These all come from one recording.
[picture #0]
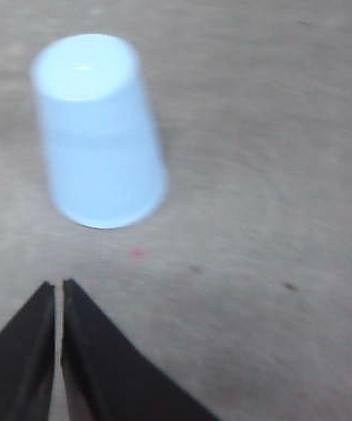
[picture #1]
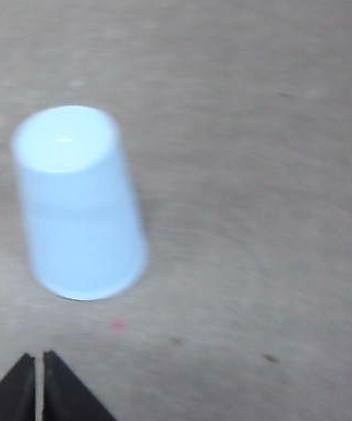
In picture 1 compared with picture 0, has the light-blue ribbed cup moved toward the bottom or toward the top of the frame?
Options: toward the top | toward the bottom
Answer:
toward the bottom
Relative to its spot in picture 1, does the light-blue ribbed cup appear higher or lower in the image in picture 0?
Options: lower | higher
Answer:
higher
